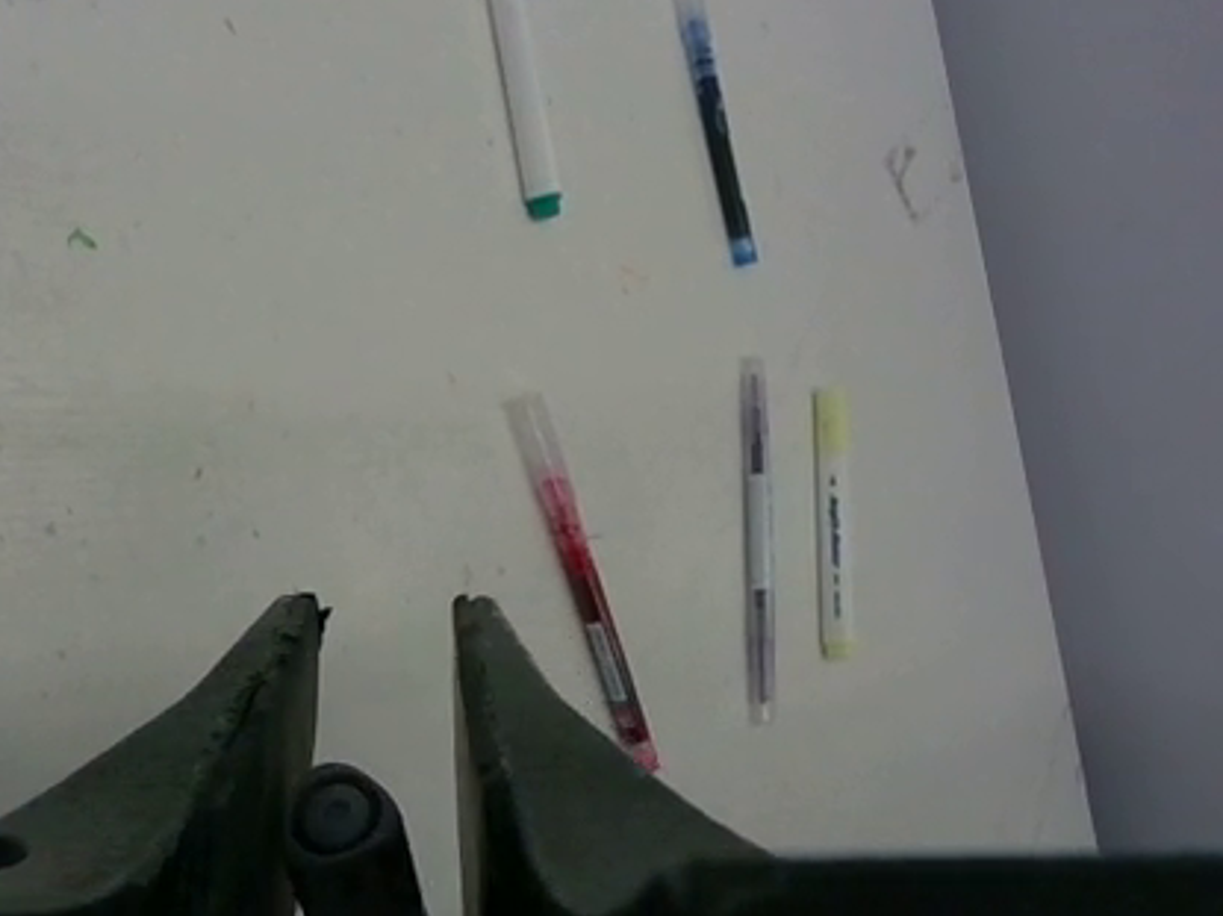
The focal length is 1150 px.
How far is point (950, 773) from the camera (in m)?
0.564
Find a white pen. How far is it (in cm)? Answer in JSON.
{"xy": [755, 443], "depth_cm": 49.5}
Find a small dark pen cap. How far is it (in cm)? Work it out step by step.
Pixel: (349, 855)
Opposite edges: (295, 897), (414, 866)
Size in pixels = sqrt((414 - 295)^2 + (897 - 866)^2) = 123 px
Actual size ≈ 1.3 cm
Distance = focal length * actual size / size in pixels = 1150 * 1.3 / 123 = 12.2 cm
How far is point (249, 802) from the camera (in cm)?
10.2
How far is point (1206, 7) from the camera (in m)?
0.655
